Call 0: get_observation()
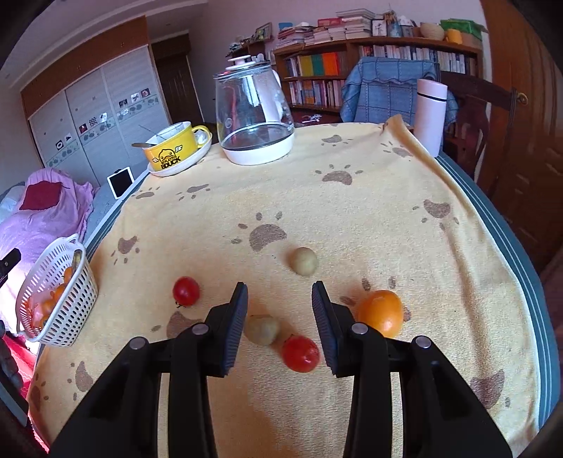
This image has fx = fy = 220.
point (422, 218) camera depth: 0.232 metres.
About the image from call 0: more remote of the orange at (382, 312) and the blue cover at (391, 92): The blue cover.
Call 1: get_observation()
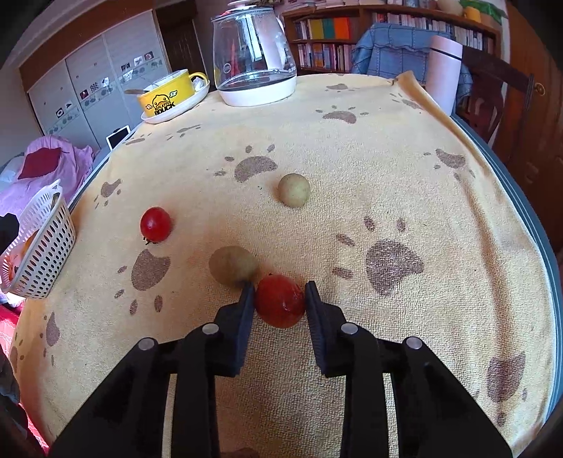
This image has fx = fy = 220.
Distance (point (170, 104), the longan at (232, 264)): 0.425 metres.
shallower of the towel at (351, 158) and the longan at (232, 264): The longan.
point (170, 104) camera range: 0.360 metres.
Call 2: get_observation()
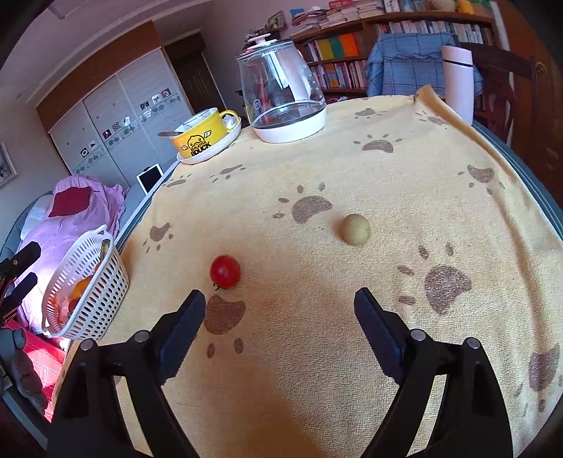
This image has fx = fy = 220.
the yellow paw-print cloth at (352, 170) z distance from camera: 0.253 metres.
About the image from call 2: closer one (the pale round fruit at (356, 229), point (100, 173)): The pale round fruit at (356, 229).
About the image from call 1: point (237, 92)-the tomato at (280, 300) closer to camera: The tomato at (280, 300).
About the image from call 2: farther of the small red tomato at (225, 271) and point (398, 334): The small red tomato at (225, 271).
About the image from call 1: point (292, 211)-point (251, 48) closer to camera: Point (292, 211).
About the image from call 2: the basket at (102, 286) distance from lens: 0.184 metres.
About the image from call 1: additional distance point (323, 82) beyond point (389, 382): 0.278 metres.
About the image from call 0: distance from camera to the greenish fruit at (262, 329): 0.155 metres.
